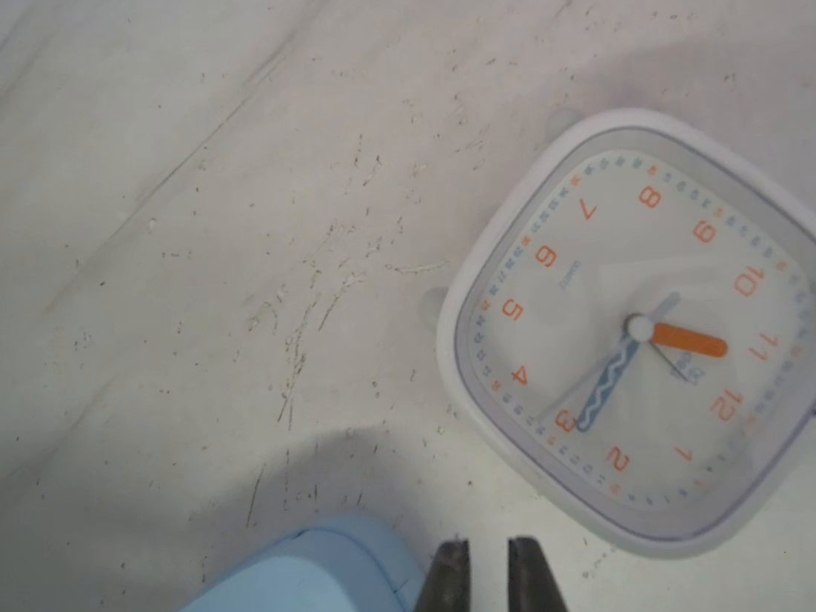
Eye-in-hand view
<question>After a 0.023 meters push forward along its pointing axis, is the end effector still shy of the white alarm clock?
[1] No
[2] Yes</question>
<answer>2</answer>
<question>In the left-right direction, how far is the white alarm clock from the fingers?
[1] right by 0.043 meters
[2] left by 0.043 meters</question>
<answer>1</answer>
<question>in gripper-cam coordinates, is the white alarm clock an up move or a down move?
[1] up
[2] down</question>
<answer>1</answer>
